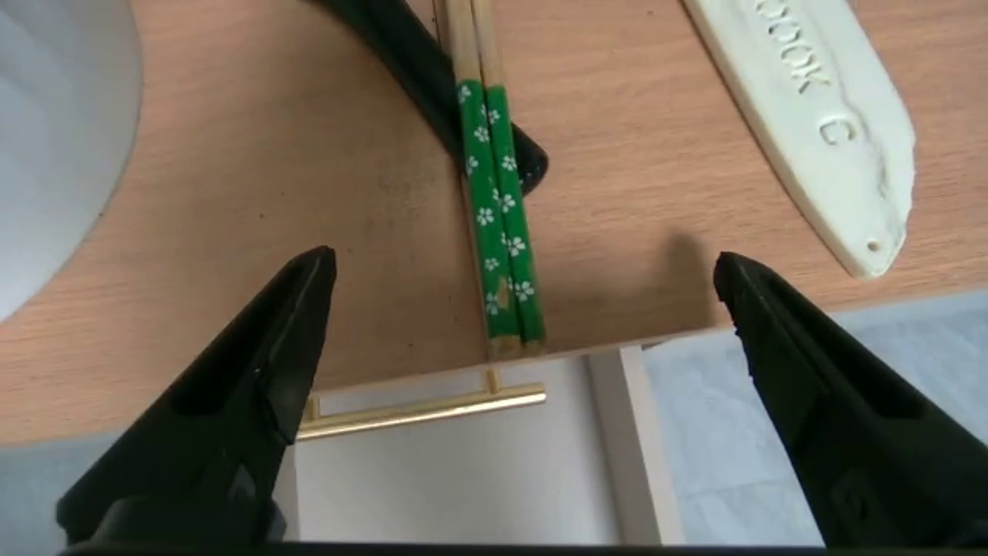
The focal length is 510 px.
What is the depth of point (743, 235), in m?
0.14
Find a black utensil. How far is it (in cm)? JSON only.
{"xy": [433, 77], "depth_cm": 14.6}
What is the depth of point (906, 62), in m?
0.16
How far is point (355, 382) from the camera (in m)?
0.13
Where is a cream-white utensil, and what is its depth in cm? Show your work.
Position in the image: (817, 125)
Edges: (763, 148), (889, 78)
Span in the image = √((889 − 763)² + (148 − 78)²) = 144 px
True span ≈ 4.3 cm
Depth = focal length × true span ÷ span in the image = 510 × 4.3 ÷ 144 = 15.2 cm
